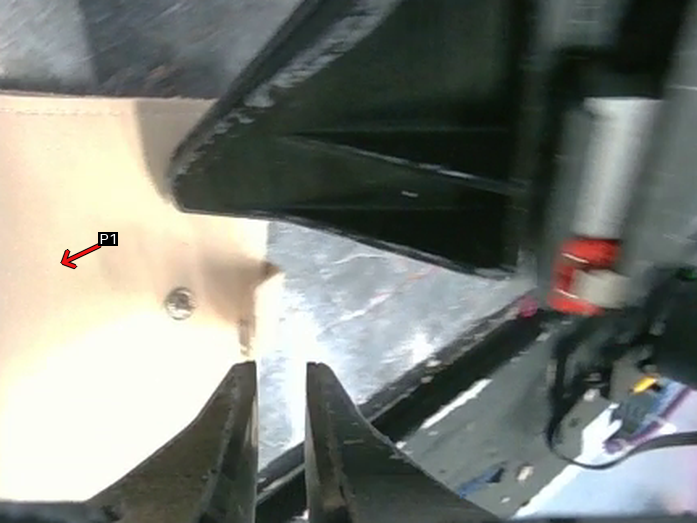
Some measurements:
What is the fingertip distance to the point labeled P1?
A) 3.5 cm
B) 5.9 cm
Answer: B
